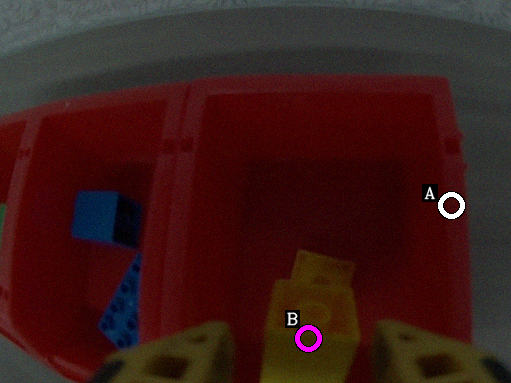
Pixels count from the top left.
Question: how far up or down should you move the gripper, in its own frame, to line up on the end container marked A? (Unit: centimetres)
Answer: 1.8 cm up.

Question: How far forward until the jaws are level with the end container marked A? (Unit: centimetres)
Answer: About 4.2 cm.

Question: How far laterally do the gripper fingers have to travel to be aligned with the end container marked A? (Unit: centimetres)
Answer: 5.3 cm right.

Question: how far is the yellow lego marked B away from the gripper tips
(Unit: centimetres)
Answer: About 0.3 cm.

